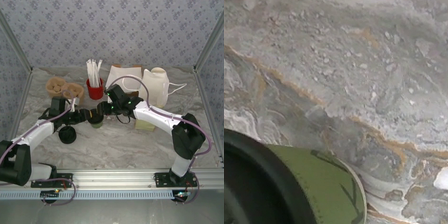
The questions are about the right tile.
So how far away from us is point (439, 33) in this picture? 8.8 in
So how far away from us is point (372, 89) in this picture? 9.1 in
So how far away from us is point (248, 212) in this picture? 4.2 in
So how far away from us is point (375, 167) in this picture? 8.8 in
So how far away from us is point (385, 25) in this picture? 9.2 in
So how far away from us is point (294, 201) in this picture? 4.5 in
